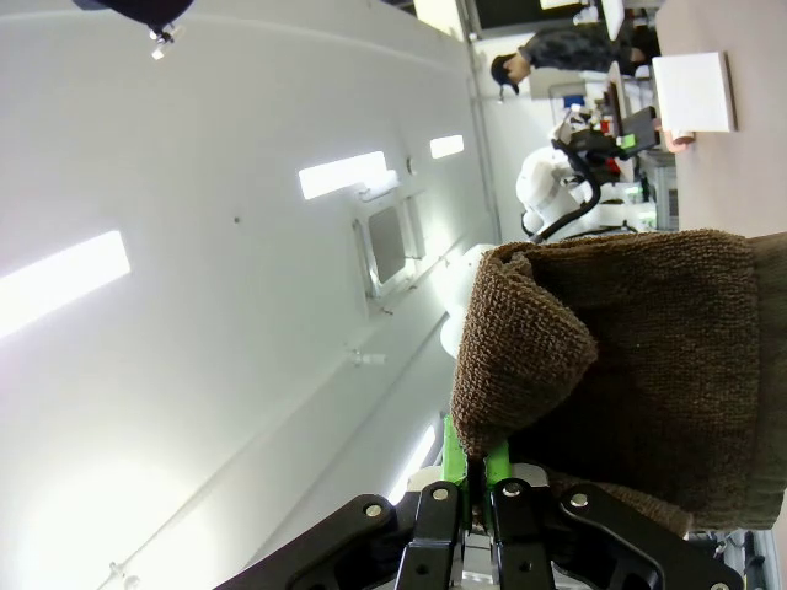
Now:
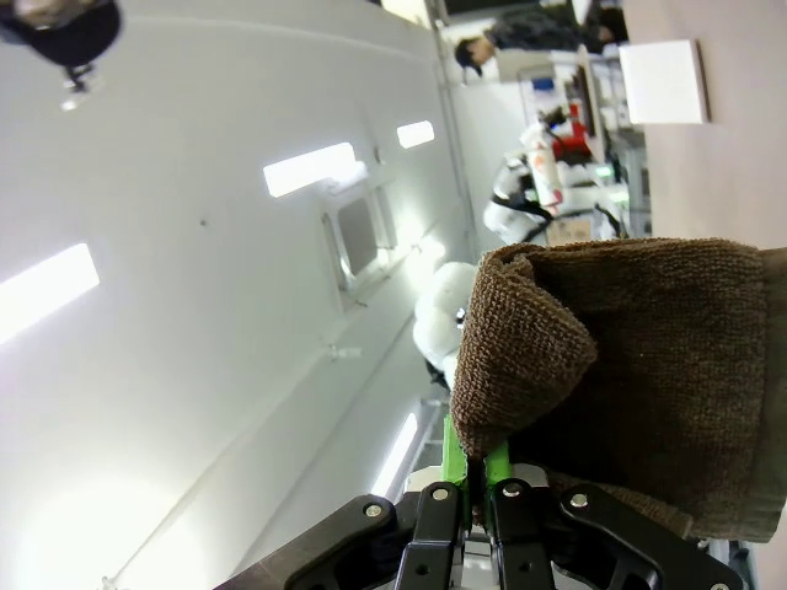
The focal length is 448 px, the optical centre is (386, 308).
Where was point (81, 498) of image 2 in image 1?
[97, 484]
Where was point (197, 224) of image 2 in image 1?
[230, 221]
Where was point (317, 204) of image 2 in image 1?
[348, 210]
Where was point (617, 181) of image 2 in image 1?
[645, 199]
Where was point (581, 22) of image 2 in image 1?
[613, 39]
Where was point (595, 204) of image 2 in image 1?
[623, 222]
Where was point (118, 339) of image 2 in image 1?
[145, 330]
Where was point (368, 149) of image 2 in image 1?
[400, 159]
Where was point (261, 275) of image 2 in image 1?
[289, 277]
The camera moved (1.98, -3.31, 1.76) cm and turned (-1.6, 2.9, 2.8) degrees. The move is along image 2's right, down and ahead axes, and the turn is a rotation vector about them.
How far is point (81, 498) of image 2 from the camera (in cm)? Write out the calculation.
Match in image 1: (97, 484)
Lens distortion: too large to triangulate
Depth by eye ≈ 129.8 cm
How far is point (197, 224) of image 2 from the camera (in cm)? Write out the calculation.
Match in image 1: (230, 221)
Lens distortion: too large to triangulate
Depth by eye ≈ 195.4 cm
